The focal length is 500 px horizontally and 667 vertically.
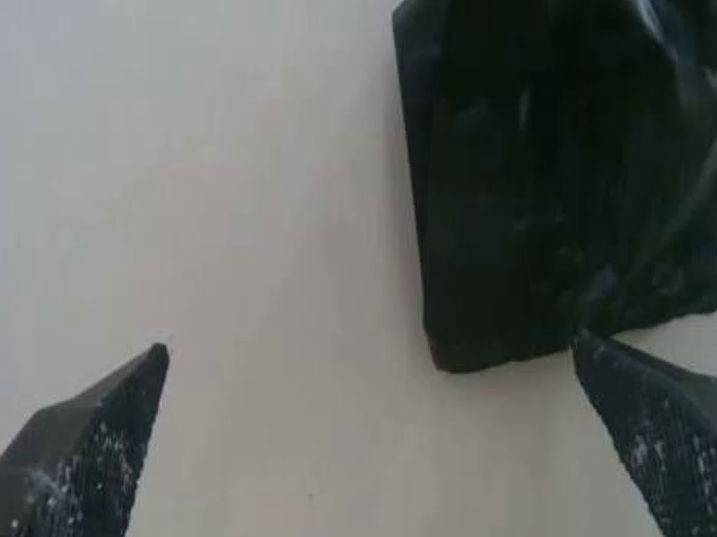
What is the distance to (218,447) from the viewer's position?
16.77 inches

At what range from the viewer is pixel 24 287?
0.38 m

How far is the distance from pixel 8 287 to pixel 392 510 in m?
0.35

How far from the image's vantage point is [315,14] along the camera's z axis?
0.40 meters

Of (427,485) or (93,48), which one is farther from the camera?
(427,485)

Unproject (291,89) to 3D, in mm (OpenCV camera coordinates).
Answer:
(-52, -103, 395)

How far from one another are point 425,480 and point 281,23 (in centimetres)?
32.8

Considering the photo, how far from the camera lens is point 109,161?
36.9 centimetres

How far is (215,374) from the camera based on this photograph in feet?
1.36

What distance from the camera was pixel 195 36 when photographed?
369mm

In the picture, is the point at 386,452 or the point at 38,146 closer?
the point at 38,146

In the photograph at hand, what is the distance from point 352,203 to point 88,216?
206mm

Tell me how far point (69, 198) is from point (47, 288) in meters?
0.06

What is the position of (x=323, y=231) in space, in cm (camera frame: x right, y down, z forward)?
(-2.9, -2.2, 41.8)

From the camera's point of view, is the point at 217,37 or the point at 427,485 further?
the point at 427,485

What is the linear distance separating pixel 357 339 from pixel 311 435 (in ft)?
0.25

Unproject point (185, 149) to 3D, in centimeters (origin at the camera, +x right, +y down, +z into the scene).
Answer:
(-12.9, -6.6, 37.5)

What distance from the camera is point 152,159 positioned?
1.222 ft

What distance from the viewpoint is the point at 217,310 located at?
404 mm

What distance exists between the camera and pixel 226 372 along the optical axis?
415 mm

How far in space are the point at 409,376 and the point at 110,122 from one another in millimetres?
289
